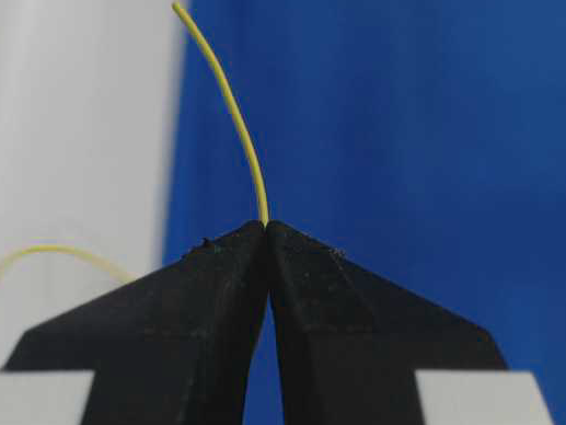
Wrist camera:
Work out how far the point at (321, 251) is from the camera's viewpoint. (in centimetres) approx. 12.4 cm
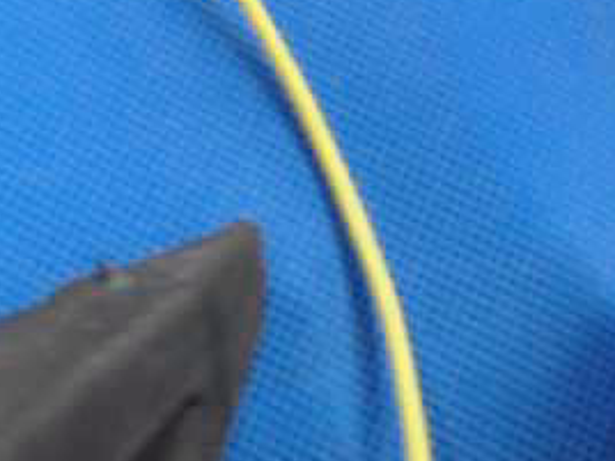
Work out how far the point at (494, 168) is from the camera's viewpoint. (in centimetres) approx. 15.8 cm
